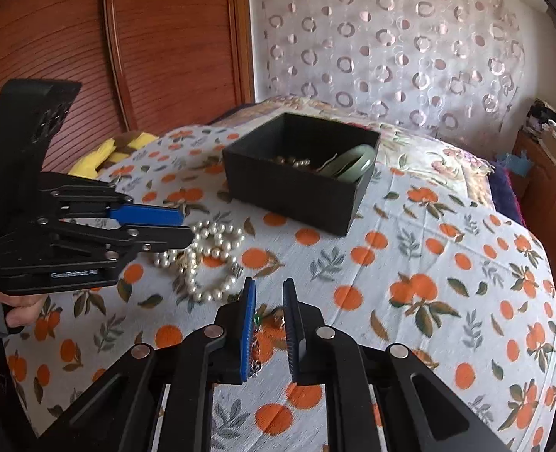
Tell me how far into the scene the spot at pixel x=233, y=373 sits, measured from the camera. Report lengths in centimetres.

6.4

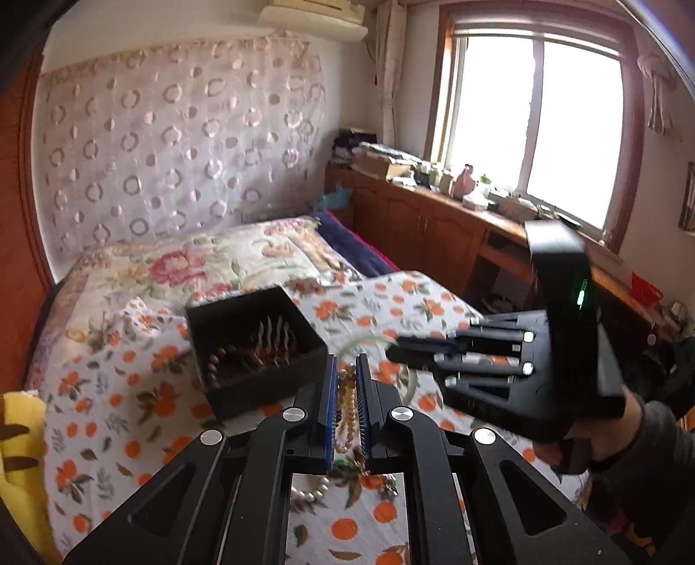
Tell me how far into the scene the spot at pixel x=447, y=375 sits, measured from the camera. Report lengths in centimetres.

16.2

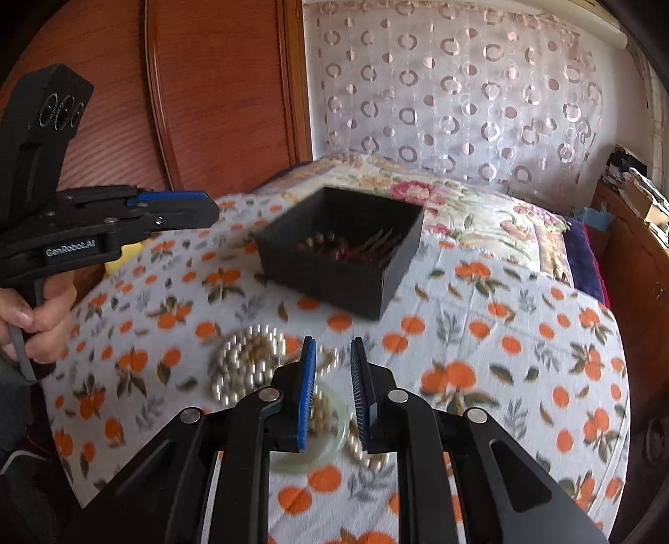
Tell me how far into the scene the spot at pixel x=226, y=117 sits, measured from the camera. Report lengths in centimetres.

84.3

